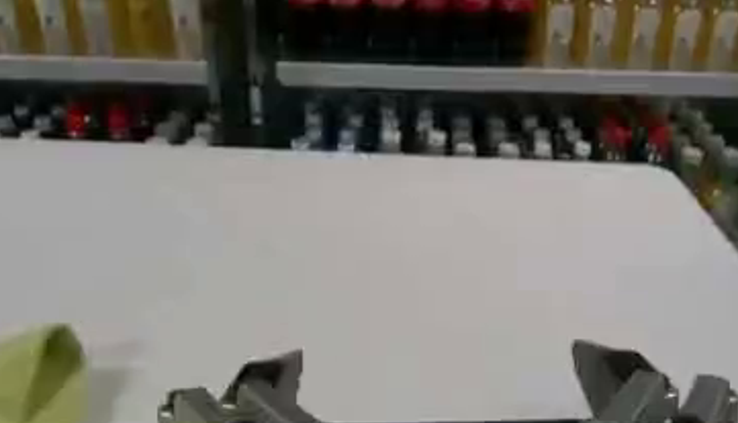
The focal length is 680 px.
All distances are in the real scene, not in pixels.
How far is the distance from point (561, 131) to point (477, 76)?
0.249m

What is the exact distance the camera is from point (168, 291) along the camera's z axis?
1.524ft

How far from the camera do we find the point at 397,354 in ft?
1.342

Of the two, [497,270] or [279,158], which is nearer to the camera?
[497,270]

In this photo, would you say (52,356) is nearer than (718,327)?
Yes

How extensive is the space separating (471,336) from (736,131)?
1.095 metres

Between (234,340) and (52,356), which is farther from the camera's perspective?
(234,340)

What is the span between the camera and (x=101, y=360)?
15.88 inches

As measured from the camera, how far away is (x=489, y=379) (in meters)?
0.390

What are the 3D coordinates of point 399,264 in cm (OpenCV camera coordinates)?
(2.3, 3.9, 49.8)

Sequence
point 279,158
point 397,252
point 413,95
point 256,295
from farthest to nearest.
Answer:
1. point 413,95
2. point 279,158
3. point 397,252
4. point 256,295

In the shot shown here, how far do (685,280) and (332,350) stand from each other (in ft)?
0.876

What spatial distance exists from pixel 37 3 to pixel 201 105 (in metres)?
0.333

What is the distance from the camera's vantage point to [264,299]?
1.503 ft

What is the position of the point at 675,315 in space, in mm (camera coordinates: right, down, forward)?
(209, 71, 443)

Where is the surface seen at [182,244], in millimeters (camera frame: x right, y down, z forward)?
(-137, 25, 518)

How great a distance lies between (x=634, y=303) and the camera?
17.92 inches

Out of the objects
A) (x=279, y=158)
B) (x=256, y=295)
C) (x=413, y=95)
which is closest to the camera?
(x=256, y=295)

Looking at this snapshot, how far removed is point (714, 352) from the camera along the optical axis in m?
0.410

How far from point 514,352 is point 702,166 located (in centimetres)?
102.3

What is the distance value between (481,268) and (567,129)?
858mm

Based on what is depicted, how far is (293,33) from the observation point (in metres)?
1.147

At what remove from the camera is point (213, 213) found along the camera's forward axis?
0.561 metres
